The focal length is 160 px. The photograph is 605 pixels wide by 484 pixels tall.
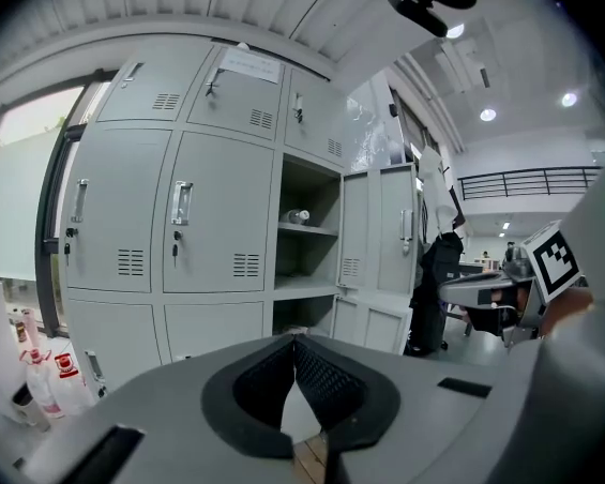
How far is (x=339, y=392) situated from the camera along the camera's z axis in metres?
0.06

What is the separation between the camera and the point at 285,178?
67.0 centimetres

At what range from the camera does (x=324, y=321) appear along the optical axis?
0.66 metres

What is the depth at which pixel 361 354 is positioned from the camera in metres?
0.07

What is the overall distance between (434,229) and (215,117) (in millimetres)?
1360

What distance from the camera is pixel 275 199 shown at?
45.5 centimetres

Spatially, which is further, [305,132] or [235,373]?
[305,132]

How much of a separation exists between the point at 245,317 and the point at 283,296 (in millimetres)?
124

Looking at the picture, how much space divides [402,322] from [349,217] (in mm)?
383

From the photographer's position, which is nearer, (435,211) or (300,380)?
(300,380)

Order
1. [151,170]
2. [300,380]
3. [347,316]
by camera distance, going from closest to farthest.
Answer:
[300,380], [151,170], [347,316]

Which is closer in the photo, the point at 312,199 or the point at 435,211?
the point at 312,199

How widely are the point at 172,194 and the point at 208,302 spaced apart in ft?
0.93

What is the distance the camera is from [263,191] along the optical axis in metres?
0.44

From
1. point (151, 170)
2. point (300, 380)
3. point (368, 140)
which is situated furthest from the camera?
point (368, 140)

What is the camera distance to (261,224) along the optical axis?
0.43m

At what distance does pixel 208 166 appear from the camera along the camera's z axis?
0.36 meters

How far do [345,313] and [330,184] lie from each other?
546mm

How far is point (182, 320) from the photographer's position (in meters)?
0.31

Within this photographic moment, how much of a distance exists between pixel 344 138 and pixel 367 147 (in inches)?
11.15

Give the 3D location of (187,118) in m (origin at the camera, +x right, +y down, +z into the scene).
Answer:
(-0.305, -0.348, 0.326)

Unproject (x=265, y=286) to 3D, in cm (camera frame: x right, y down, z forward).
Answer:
(-10.4, 12.4, 43.2)

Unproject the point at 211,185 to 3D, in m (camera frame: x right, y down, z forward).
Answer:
(-0.228, -0.146, 0.366)
